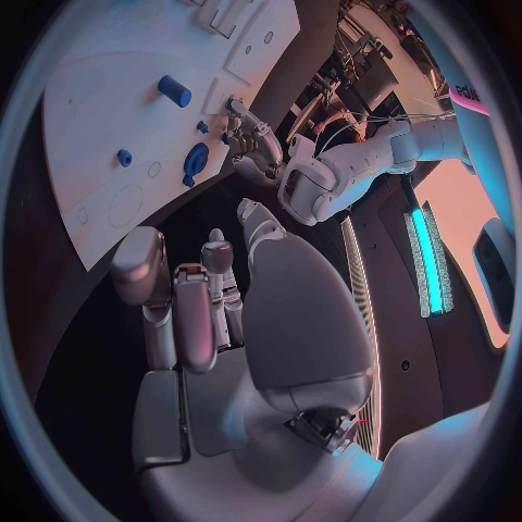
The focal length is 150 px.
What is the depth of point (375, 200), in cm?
207.7
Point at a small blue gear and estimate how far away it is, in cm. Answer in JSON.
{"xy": [196, 160], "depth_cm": 24.6}
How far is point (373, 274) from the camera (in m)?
1.513
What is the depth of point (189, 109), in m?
0.157
